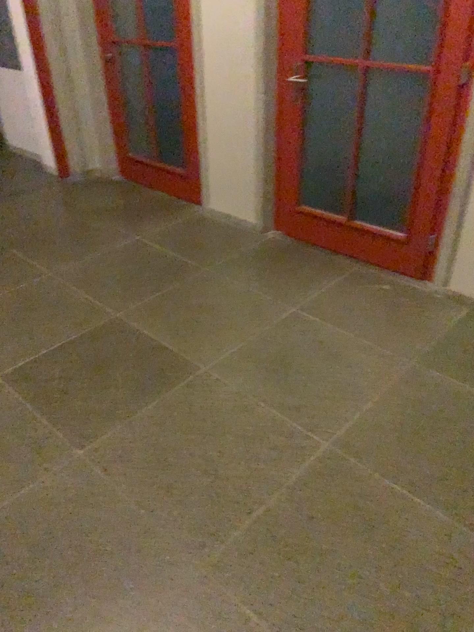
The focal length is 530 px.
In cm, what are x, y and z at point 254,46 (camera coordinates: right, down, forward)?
(11, -154, 308)

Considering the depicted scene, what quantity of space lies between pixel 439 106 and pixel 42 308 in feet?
7.64

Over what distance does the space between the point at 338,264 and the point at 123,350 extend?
57.3 inches

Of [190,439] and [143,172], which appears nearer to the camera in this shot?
[190,439]

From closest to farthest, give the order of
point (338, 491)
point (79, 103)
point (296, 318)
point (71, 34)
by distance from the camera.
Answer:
point (338, 491) → point (296, 318) → point (71, 34) → point (79, 103)

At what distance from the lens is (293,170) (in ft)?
10.9

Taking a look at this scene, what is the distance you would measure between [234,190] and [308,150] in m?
0.57

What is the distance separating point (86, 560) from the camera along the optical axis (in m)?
1.66

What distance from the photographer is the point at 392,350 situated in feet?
8.28

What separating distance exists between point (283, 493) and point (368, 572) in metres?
0.37

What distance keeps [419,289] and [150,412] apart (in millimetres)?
1688

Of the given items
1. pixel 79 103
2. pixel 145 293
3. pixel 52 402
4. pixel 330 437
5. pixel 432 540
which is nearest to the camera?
pixel 432 540

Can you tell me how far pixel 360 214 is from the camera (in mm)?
3264

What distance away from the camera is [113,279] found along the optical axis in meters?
3.18

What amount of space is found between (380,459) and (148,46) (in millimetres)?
3211

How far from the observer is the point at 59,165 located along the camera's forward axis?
4621 mm

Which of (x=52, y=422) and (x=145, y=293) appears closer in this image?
(x=52, y=422)

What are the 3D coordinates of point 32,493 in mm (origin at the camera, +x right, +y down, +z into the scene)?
(-729, 660, 1881)

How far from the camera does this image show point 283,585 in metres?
1.58

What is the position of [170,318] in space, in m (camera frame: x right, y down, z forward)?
(-0.35, 0.05, 2.81)

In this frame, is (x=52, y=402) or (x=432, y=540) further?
(x=52, y=402)

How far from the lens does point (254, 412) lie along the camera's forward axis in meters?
2.20

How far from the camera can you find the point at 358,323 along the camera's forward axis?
2.72 m
